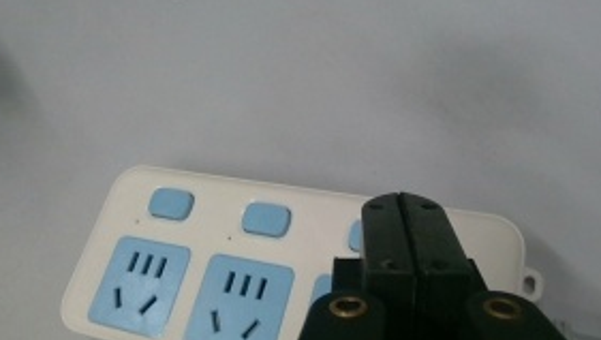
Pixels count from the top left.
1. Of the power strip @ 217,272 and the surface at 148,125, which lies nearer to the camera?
the power strip @ 217,272
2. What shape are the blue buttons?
Rounded rectangles
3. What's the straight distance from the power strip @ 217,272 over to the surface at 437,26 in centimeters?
about 15.9 cm
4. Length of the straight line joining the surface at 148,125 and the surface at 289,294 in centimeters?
about 13.9 cm
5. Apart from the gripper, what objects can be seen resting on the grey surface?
A white and blue power strip
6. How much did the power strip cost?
The photo can't show what the power strip cost.
